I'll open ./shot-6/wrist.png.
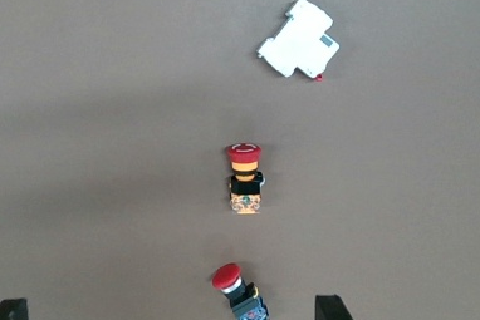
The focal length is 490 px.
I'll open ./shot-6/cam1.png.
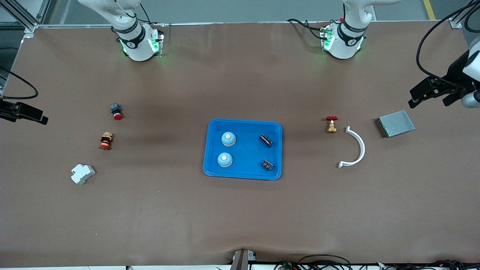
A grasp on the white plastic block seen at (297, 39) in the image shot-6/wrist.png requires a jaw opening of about 0.079 meters.
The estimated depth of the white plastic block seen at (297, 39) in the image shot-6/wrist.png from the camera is 0.519 meters.
